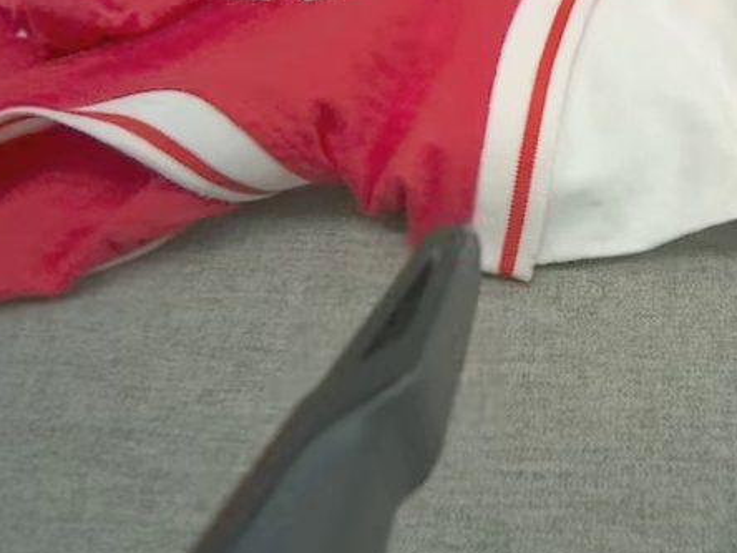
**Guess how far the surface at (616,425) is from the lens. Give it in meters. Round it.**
0.17 m

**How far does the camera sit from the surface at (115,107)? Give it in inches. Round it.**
8 in

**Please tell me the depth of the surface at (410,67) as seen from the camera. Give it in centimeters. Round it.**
20 cm

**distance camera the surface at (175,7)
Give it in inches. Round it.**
10 in

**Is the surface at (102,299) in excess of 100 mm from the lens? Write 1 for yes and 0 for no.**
1

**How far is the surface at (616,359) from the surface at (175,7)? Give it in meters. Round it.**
0.16 m

